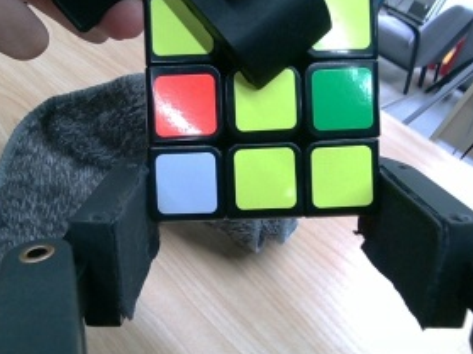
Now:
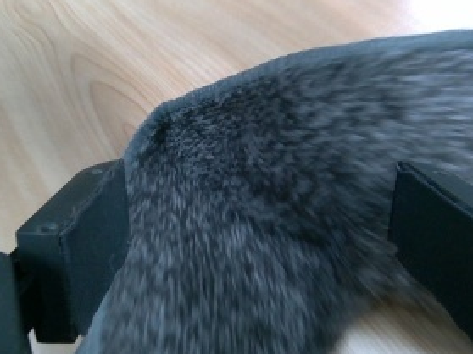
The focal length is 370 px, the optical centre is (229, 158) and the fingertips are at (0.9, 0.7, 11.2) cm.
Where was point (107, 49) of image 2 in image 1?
[7, 75]
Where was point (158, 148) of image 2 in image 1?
[43, 126]
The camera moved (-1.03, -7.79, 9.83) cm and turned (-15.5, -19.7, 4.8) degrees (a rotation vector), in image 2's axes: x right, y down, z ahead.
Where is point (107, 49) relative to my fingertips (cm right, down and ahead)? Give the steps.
Same point in image 1: (7, 75)
Lens distortion: small
Without the rotation = (7, 75) rotated by (15.5, 19.7, -4.8) degrees = (134, -7)
Disparity in y = -7 - 49 = -56 px
Pixels from centre = -7 - 158 = -165 px
Depth = (focal length * move down - pixels from centre * move ahead) / disparity = (370 * (-7.79) - (-165) * 9.83) / (-56) = (-2882.3 - (-1621.95)) / (-56) = -1260.35 / (-56) = 22.5 cm
Right of the camera = (x - centre x) * depth / focal length = (107 - 229) * 22.5 / 370 = -7.4 cm
Down from the camera = (y - centre y) * depth / focal length = (49 - 158) * 22.5 / 370 = -6.6 cm
From the fingertips = (right, down, depth) - fingertips = (-7.4, -6.6, 22.5) - (0.9, 0.7, 11.2) = (-8.3, -7.3, 11.3) cm
Would closing now pinch that exact spot? no
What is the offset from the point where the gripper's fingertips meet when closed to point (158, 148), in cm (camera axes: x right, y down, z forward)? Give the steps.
Same point in image 1: (43, 126)
Lens distortion: small
Without the rotation = (43, 126) rotated by (15.5, 19.7, -4.8) degrees = (173, 39)
Disparity in y = 39 - 148 = -109 px
Pixels from centre = 39 - 158 = -119 px
Depth = (focal length * move down - pixels from centre * move ahead) / disparity = (370 * (-7.79) - (-119) * 9.83) / (-109) = (-2882.3 - (-1169.77)) / (-109) = -1712.53 / (-109) = 15.7 cm
Right of the camera = (x - centre x) * depth / focal length = (158 - 229) * 15.7 / 370 = -3.0 cm
Down from the camera = (y - centre y) * depth / focal length = (148 - 158) * 15.7 / 370 = -0.4 cm
From the fingertips = (right, down, depth) - fingertips = (-3.0, -0.4, 15.7) - (0.9, 0.7, 11.2) = (-3.9, -1.1, 4.5) cm
Would closing now pinch that exact spot? no
